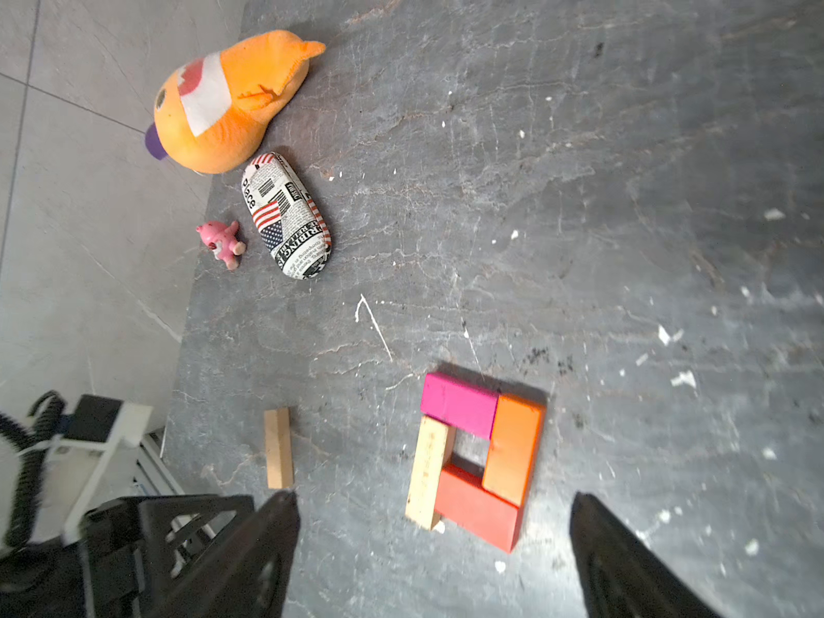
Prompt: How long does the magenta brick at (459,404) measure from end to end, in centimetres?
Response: About 5.8 centimetres

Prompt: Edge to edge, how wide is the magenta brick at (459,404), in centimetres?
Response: About 3.2 centimetres

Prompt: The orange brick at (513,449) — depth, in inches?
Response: About 9.0 inches

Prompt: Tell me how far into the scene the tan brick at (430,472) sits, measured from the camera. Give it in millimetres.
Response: About 262 millimetres

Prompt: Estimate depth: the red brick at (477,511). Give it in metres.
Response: About 0.239 metres

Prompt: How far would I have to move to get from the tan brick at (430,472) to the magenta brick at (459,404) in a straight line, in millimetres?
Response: About 55 millimetres

